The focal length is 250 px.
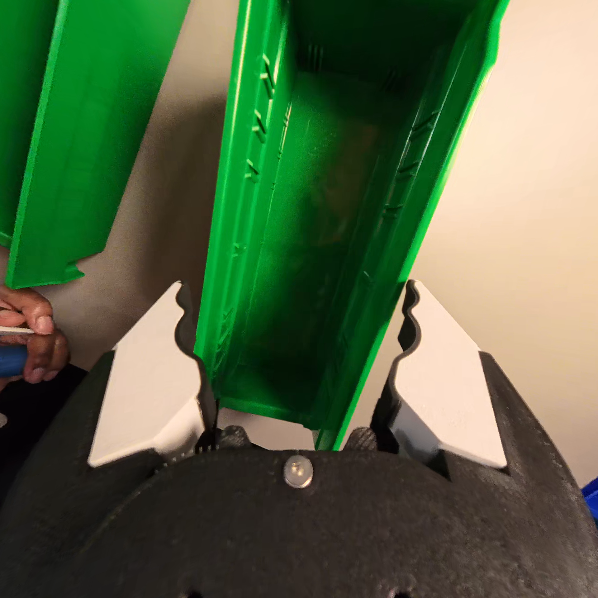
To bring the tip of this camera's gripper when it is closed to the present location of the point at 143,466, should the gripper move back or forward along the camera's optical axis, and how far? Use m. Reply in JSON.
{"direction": "back", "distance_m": 0.099}

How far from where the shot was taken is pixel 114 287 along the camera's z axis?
273mm

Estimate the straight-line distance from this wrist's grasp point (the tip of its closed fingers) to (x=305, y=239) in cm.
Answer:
6.5

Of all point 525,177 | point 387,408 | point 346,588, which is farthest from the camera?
point 525,177

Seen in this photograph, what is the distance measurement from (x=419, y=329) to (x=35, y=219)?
235 millimetres

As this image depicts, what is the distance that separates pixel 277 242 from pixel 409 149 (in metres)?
0.11

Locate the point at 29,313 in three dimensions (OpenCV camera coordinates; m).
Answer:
(-0.238, 0.013, 0.222)

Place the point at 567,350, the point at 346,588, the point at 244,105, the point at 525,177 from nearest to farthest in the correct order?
the point at 346,588 → the point at 244,105 → the point at 525,177 → the point at 567,350

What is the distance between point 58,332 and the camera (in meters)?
0.27

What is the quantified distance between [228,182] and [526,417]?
14.1 centimetres

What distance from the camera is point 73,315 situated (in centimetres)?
28.6

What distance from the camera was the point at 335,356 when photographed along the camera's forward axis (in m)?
0.19

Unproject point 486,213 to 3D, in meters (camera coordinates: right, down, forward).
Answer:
(0.178, -0.081, 0.238)

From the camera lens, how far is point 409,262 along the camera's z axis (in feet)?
0.41

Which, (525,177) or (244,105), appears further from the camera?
(525,177)

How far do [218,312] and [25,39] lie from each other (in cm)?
25.0

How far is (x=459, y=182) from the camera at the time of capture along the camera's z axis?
230 millimetres

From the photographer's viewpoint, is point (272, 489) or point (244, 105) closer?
point (272, 489)

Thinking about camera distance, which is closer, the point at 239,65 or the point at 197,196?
the point at 239,65

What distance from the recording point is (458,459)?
57 millimetres

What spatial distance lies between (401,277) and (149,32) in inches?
9.34

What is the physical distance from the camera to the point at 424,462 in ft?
0.21

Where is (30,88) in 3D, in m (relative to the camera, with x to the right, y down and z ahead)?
(-0.214, -0.167, 0.199)

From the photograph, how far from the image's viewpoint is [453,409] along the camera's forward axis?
67mm

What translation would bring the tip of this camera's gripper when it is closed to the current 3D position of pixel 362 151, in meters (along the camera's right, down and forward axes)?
(0.049, -0.094, 0.032)

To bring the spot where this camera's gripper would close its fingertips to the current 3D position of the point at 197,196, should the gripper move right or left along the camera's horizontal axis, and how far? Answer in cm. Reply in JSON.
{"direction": "left", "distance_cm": 9.6}

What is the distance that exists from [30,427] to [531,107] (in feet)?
1.86
